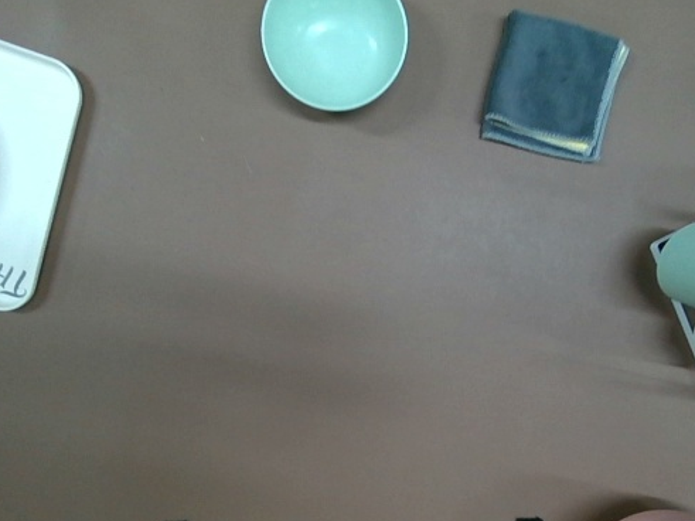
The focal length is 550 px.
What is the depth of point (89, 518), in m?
0.62
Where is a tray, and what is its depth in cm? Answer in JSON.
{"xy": [12, 99], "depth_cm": 55.5}
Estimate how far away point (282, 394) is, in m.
0.60
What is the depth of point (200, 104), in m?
0.56
